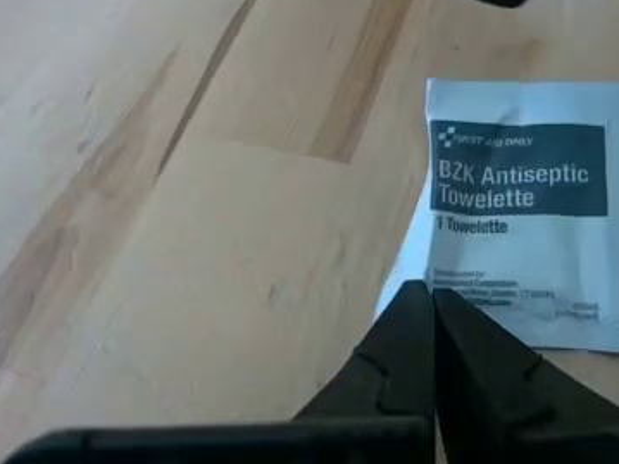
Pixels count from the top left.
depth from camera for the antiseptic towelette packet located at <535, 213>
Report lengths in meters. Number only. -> 0.108
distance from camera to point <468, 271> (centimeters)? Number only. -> 10.8
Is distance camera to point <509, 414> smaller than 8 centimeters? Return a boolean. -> True
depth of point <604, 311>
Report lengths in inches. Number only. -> 3.9
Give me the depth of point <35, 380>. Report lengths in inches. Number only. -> 4.7
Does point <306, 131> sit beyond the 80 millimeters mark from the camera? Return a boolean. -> True
